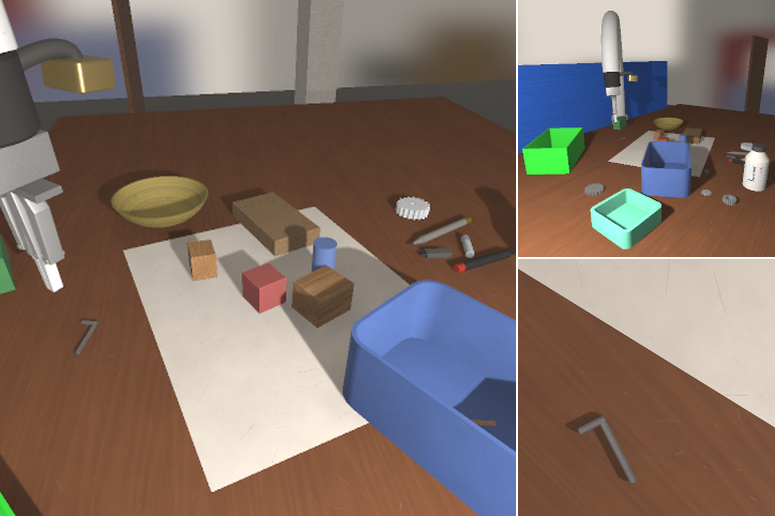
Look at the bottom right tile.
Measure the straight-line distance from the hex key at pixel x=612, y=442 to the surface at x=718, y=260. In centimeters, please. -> Looks like 13.1 cm.
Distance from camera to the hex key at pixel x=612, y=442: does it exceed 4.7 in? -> Yep
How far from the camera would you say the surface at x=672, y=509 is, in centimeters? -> 24.8 cm.
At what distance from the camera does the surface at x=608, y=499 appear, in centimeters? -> It's roughly 24.4 cm from the lens.
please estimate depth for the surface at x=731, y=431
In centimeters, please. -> Estimated at 24.7 cm.
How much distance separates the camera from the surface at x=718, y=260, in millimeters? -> About 237 mm from the camera.
